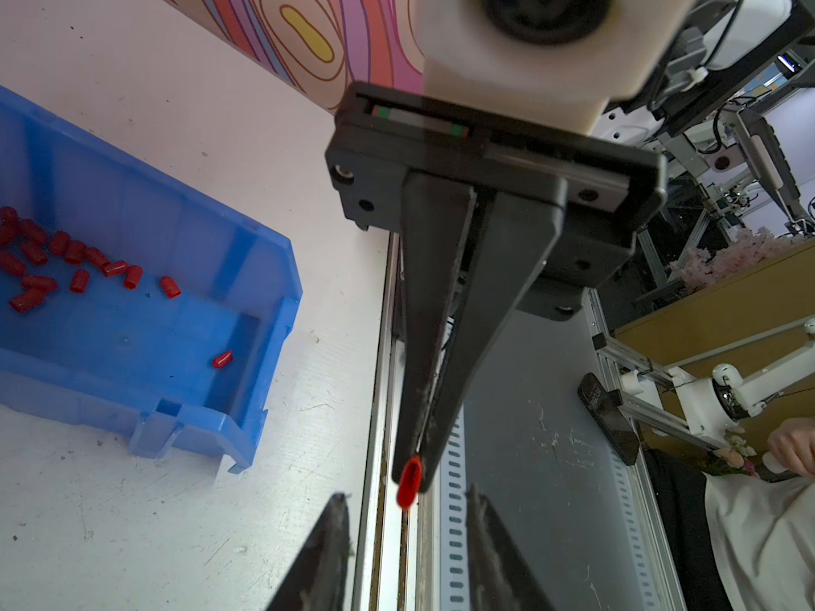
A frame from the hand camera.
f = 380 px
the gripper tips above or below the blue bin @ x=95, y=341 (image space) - Below
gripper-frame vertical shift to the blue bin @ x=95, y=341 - Down 0.074 m
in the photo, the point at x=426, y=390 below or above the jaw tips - Above
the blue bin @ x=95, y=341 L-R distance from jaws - Left 0.243 m
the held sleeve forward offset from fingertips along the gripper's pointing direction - 0.009 m
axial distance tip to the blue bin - 0.190 m
